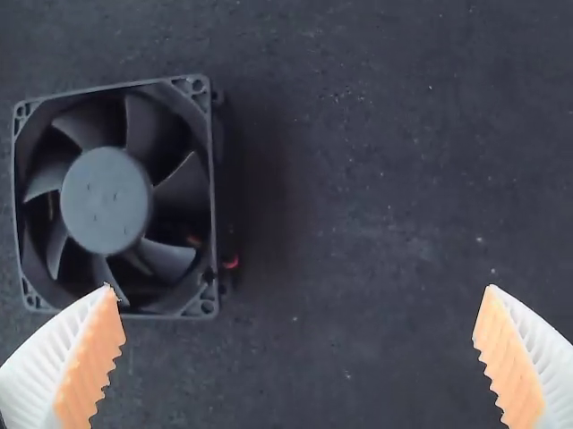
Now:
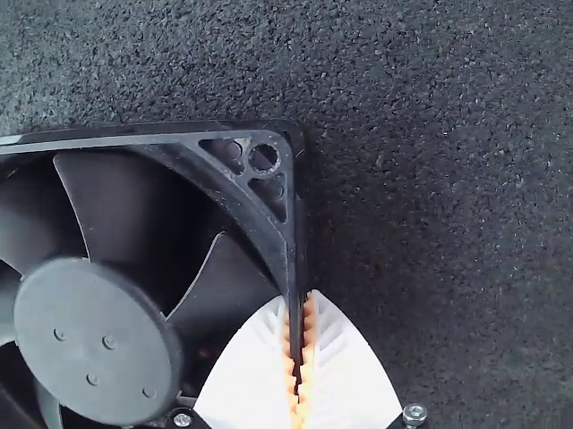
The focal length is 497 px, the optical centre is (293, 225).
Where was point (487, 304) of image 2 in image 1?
[334, 182]
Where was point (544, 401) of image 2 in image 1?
[394, 256]
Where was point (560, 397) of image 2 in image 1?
[406, 254]
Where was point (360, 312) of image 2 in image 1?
[259, 190]
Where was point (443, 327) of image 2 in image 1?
[309, 197]
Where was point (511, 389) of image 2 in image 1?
[365, 244]
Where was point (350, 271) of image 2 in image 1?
[252, 165]
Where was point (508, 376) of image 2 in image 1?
[360, 233]
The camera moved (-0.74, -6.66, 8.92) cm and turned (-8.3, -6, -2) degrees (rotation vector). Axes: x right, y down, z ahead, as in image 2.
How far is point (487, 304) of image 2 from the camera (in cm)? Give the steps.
In image 1: (334, 182)
Lens distortion: too large to triangulate
Depth ≈ 11.2 cm
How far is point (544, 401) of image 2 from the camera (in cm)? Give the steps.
In image 1: (394, 256)
Lens distortion: too large to triangulate
Depth ≈ 11.7 cm
